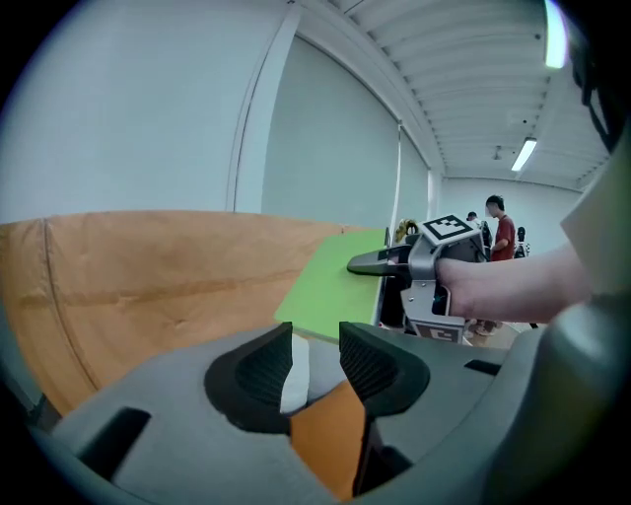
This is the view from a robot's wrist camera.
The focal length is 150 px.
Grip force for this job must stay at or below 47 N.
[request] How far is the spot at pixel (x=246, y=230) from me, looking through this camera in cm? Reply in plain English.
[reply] 47.6 centimetres.
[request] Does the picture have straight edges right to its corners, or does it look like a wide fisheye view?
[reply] It looks like a wide fisheye view, with dark corners and curved lines.
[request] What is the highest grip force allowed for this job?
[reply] 47 N
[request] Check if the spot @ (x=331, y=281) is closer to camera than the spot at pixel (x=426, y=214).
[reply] yes
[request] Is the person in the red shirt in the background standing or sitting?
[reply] The person in the red shirt is standing.
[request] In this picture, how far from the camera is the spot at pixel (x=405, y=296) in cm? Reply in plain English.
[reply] Looks like 14.5 centimetres.
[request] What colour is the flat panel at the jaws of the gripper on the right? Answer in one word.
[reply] Green
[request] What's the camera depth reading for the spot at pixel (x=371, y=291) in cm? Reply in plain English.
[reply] Depth: 17.7 centimetres.
